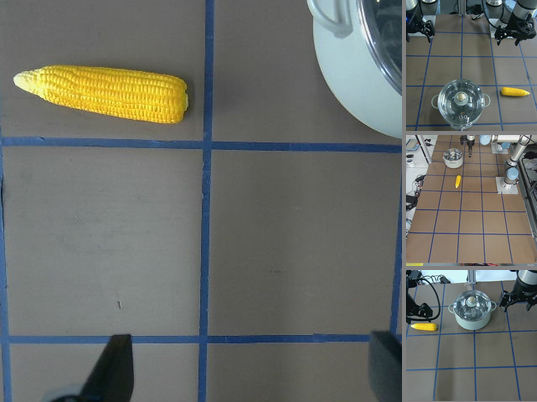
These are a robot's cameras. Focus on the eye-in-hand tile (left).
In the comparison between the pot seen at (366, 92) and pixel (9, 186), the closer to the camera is the pot seen at (366, 92).
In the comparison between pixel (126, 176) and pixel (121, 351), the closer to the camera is pixel (121, 351).
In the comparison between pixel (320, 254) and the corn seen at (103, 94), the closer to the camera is the corn seen at (103, 94).
